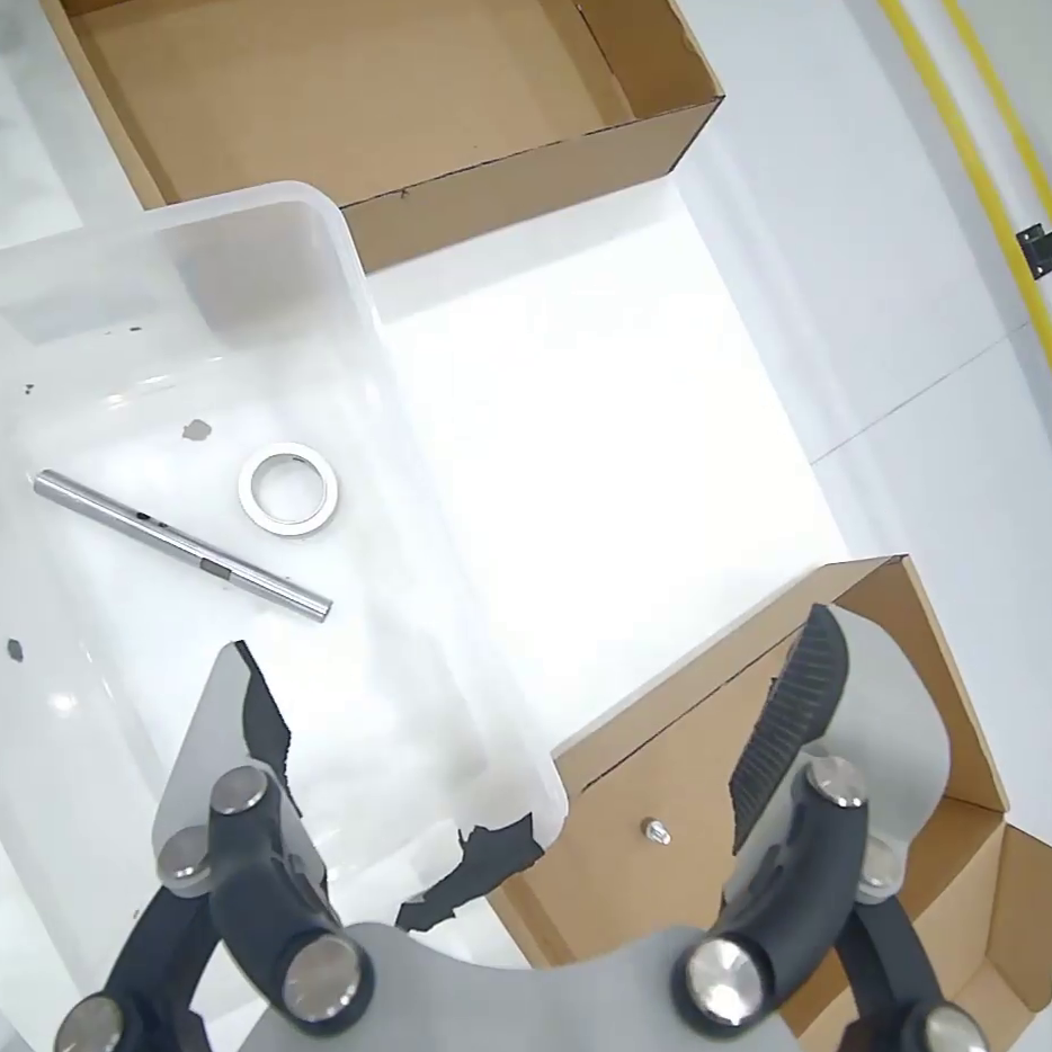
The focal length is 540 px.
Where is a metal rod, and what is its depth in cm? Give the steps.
Position in the image: (58, 488)
Endpoints: (34, 477), (328, 613)
Apparent size = sqrt((328 - 34)^2 + (613 - 477)^2) = 324 px
Physical size: about 15.9 cm
Distance from the camera = focal length * physical size / apparent size = 540 * 15.9 / 324 = 26.5 cm
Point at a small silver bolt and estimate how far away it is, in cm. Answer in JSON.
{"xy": [88, 1037], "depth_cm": 6.3}
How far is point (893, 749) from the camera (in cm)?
7.9
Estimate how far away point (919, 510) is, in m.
1.23
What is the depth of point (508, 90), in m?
0.34
